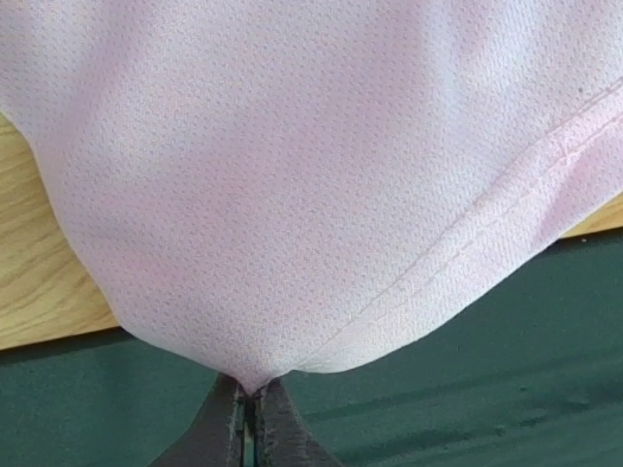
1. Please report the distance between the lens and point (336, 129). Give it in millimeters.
Approximately 157 mm.
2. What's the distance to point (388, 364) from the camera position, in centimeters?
Approximately 20.6 cm.
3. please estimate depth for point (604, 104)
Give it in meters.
Approximately 0.174 m.
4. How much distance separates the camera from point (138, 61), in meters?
Approximately 0.143 m.
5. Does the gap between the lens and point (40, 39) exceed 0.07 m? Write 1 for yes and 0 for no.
1
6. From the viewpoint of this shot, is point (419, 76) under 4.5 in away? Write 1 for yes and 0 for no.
0
